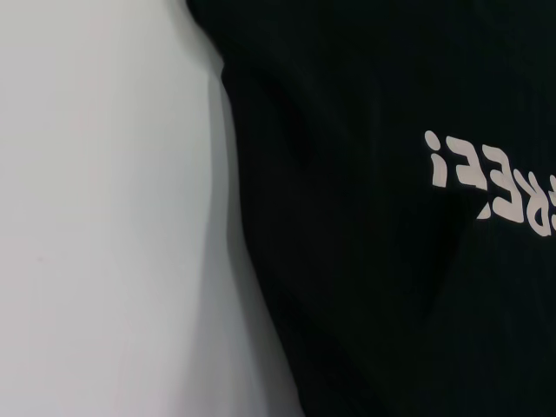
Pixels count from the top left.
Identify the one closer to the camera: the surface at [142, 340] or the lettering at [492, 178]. the surface at [142, 340]
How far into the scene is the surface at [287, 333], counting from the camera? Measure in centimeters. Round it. 21 centimeters
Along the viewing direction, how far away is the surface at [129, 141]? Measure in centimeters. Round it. 19 centimeters
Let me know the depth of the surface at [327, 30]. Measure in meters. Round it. 0.28 meters
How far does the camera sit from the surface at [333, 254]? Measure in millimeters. 225 millimeters
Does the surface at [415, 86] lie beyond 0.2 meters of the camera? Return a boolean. true
